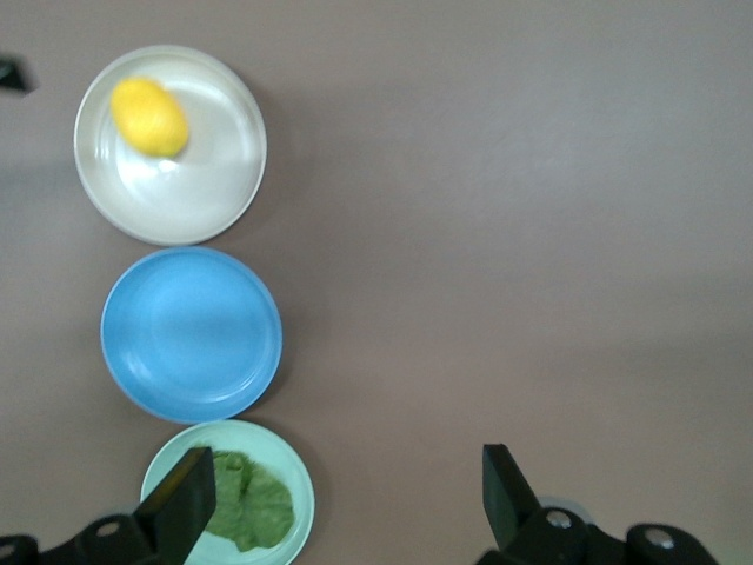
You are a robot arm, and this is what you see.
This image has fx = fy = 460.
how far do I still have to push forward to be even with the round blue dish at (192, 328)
Roughly 13.5 in ahead of the tips.

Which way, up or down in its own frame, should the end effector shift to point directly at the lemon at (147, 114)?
Go up.

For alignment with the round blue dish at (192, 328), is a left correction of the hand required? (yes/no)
Yes.

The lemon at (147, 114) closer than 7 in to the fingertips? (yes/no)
No.

